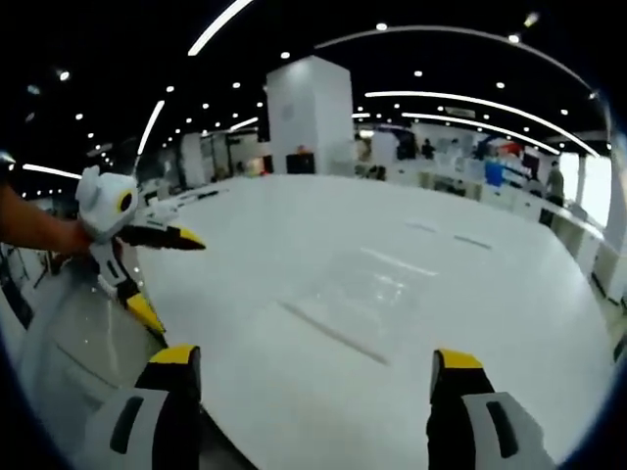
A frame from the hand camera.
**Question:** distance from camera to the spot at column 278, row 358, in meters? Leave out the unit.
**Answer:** 0.200

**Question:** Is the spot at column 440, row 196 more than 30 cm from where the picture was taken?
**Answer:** Yes.

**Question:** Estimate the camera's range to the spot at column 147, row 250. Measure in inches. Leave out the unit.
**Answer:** 18.0

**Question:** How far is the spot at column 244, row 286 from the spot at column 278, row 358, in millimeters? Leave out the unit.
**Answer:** 151

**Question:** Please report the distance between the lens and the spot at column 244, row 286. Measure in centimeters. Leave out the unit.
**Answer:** 31.8

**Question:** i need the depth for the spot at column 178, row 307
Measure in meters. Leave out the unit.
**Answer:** 0.265

